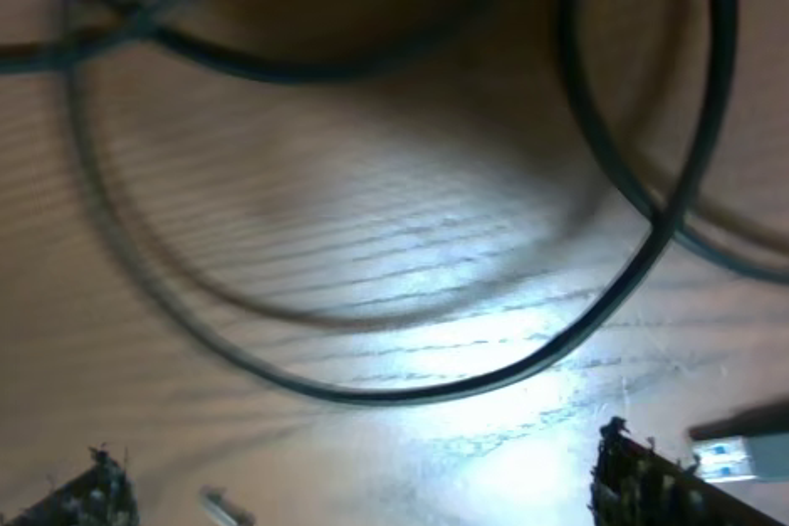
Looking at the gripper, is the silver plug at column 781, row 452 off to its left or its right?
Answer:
right
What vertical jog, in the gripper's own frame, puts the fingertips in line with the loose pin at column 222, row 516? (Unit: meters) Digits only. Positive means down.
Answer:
0.082
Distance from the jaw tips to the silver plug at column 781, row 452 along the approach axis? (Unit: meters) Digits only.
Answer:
0.045
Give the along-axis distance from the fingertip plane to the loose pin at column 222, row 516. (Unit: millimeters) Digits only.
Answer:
75
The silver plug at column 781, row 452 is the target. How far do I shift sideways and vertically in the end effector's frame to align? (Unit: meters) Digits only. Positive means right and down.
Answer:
[0.118, 0.028]
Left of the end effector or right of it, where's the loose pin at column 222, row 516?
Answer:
left
